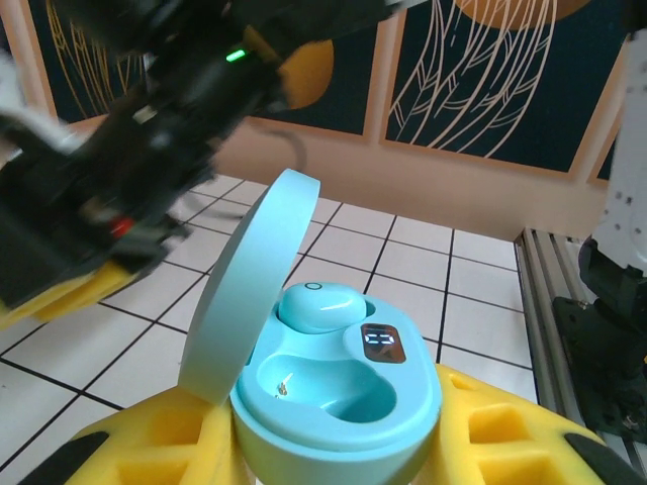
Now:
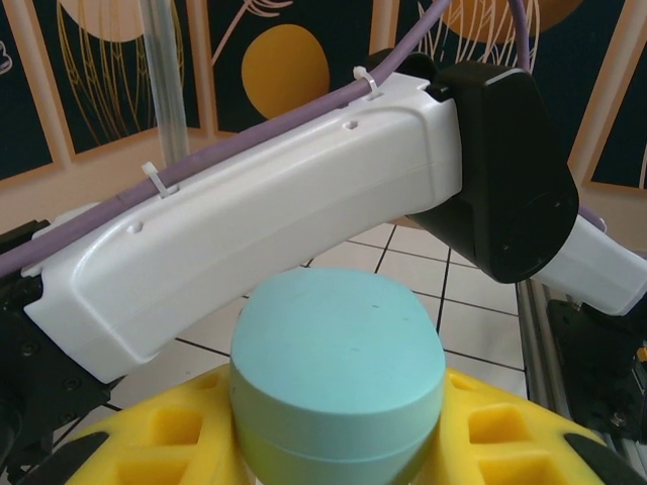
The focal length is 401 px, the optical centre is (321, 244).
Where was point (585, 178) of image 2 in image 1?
[592, 174]
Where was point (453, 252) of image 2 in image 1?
[455, 244]
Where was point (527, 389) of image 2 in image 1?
[535, 389]
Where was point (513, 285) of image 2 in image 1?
[517, 281]
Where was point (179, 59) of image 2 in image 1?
hidden
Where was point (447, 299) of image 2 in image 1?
[451, 293]
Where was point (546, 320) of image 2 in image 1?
[551, 318]
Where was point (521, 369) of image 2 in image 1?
[528, 367]
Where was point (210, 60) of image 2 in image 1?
hidden
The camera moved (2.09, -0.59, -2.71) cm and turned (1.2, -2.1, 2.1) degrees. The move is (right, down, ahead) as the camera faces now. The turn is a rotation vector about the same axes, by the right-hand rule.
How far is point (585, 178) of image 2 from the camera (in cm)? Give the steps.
Same point in image 1: (592, 174)
Lens distortion: small
Without the rotation = (592, 174) rotated by (-1.2, 2.1, -2.1) degrees = (610, 171)
Disparity in x = 610 - 585 = 25 px
Pixels from centre = 610 - 321 = 289 px
Depth = (focal length × move right - pixels from centre × move ahead) / disparity = (401 × 2.09 - 289 × (-2.71)) / 25 = (838.09 - (-783.19)) / 25 = 1621.28 / 25 = 64.9 cm
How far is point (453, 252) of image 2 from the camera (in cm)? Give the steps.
Same point in image 1: (455, 244)
Lens distortion: small
Without the rotation = (455, 244) rotated by (-1.2, 2.1, -2.1) degrees = (472, 247)
Disparity in x = 472 - 453 = 19 px
Pixels from centre = 472 - 321 = 151 px
Depth = (focal length × move right - pixels from centre × move ahead) / disparity = (401 × 2.09 - 151 × (-2.71)) / 19 = (838.09 - (-409.21)) / 19 = 1247.3 / 19 = 65.6 cm
